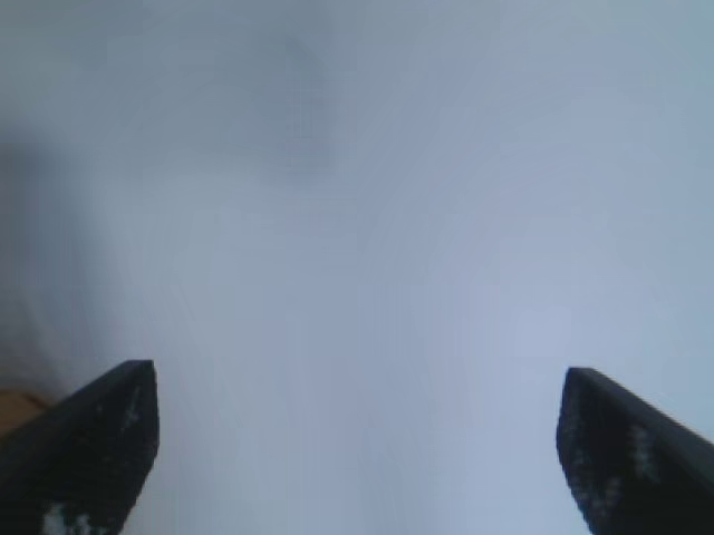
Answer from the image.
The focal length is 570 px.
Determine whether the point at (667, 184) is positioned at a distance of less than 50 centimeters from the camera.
Yes.

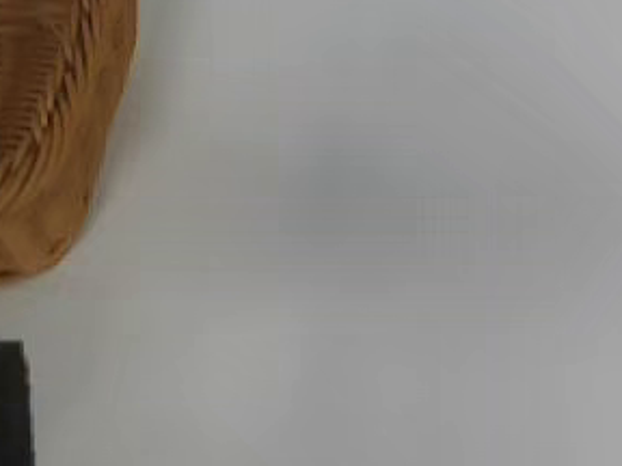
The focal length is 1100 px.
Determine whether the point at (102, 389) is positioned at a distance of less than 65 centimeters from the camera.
Yes.

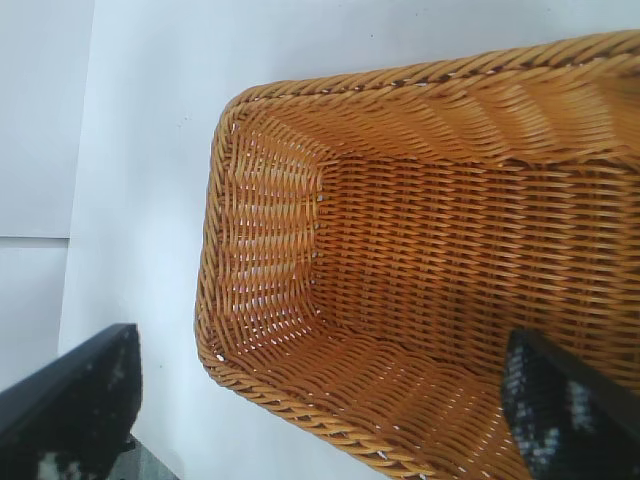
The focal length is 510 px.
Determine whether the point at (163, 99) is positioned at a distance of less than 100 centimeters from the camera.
Yes.

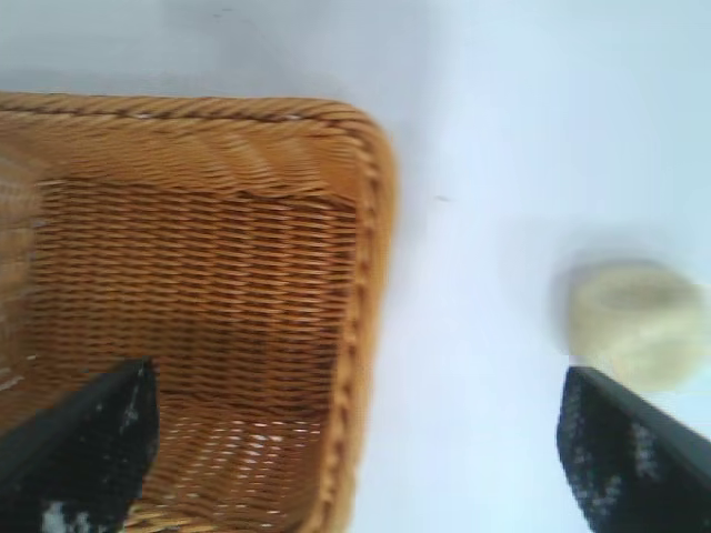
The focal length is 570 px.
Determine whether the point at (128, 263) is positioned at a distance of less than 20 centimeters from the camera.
No.

